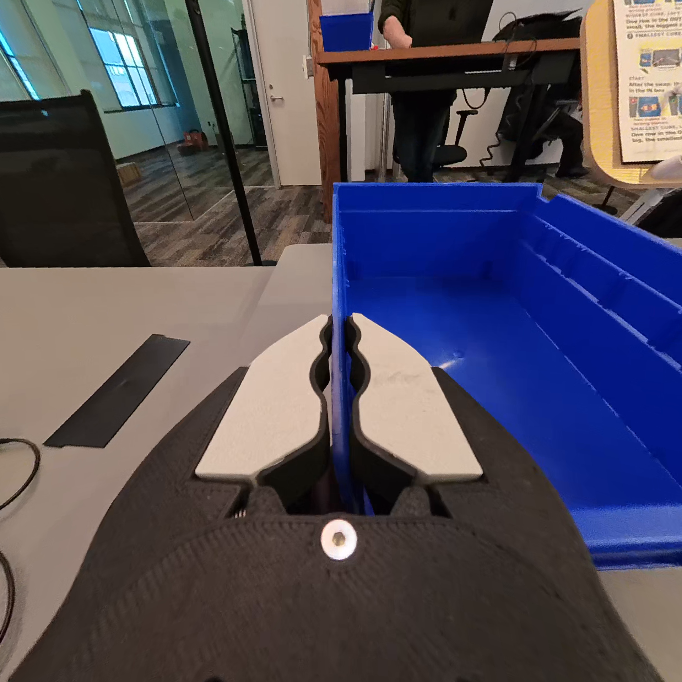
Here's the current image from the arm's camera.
Camera-to-surface at column 267, row 507 range? (in mm) Just the number.
56
Camera-to-surface at column 103, row 312 range? (in mm) Just the number.
525
Camera-to-surface at column 568, row 229 range? (in mm) Just the number.
247
